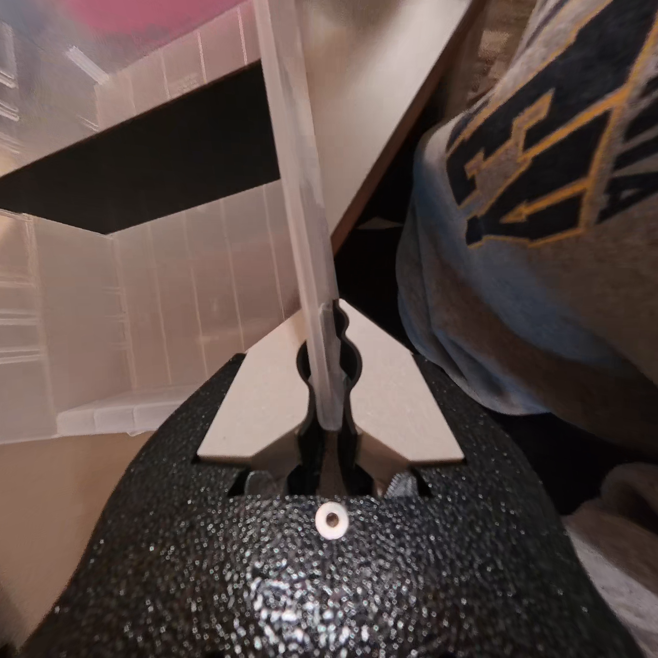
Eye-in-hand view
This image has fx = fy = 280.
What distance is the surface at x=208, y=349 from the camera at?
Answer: ~0.217m
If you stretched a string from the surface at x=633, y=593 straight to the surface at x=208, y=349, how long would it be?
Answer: ~0.298m
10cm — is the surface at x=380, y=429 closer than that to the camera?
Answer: yes
